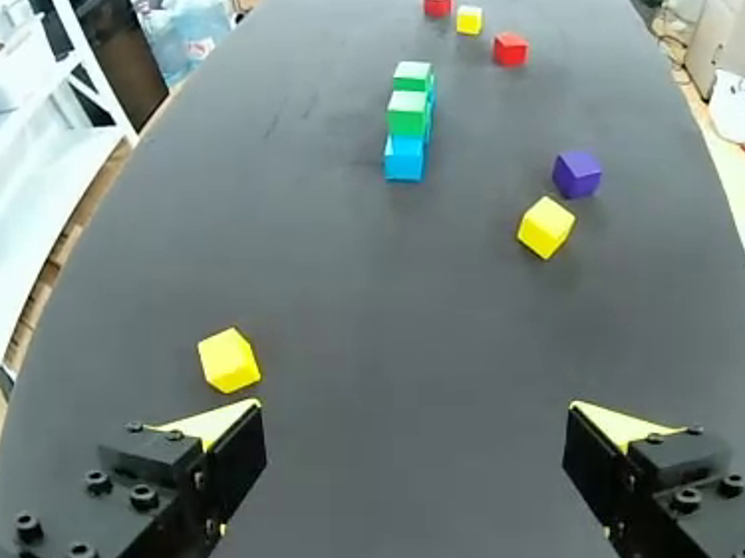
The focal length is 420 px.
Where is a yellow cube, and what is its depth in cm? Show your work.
Pixel: (545, 225)
Edges: (529, 245), (561, 207)
Size in pixels = sqrt((561 - 529)**2 + (245 - 207)**2) = 50 px
Physical size ~ 3.9 cm
Distance = focal length * physical size / size in pixels = 420 * 3.9 / 50 = 32.8 cm
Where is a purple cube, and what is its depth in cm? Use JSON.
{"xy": [577, 171], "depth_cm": 33.2}
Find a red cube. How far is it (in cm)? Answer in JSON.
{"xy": [509, 46], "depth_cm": 44.7}
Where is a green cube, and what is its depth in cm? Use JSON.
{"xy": [408, 106], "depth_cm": 33.5}
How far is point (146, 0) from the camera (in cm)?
166.9
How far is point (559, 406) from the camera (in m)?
0.26
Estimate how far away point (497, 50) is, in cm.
46.8
